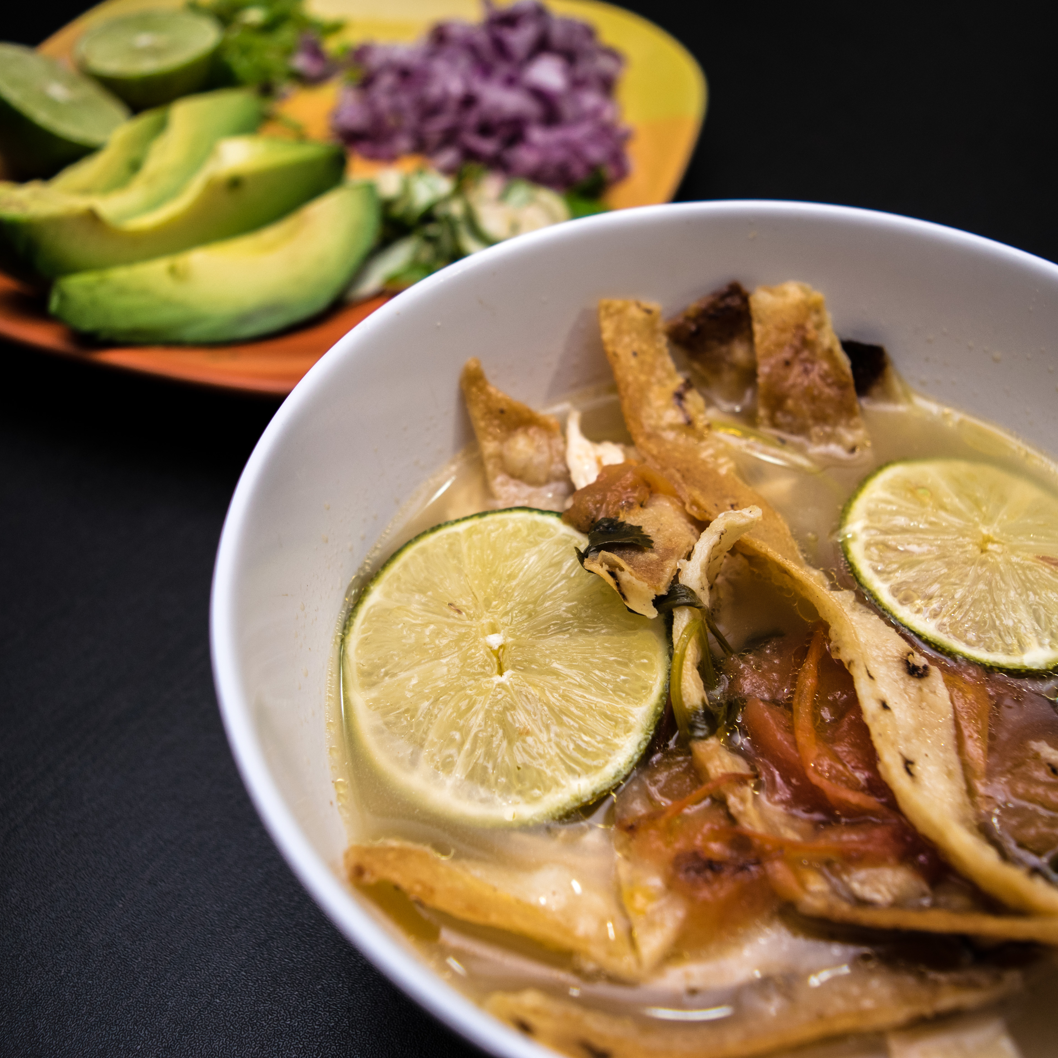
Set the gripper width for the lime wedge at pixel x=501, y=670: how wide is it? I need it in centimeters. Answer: 5.0 cm
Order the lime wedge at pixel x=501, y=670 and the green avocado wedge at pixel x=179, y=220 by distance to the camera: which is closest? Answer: the lime wedge
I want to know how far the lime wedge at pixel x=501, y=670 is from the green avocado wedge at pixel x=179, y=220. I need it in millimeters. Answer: 187 mm
